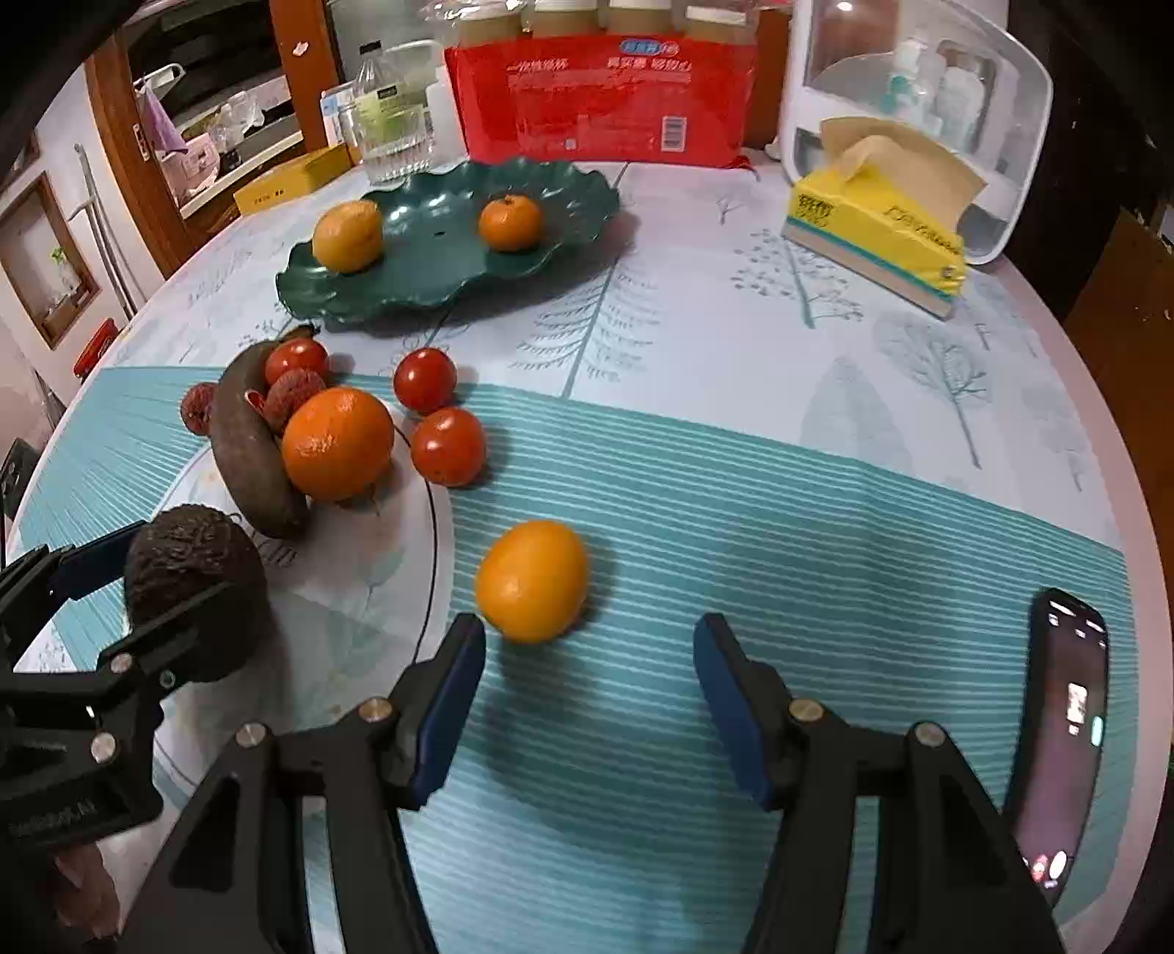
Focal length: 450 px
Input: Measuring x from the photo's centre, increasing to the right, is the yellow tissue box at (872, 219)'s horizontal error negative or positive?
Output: Positive
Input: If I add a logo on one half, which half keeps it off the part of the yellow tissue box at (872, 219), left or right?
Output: Left
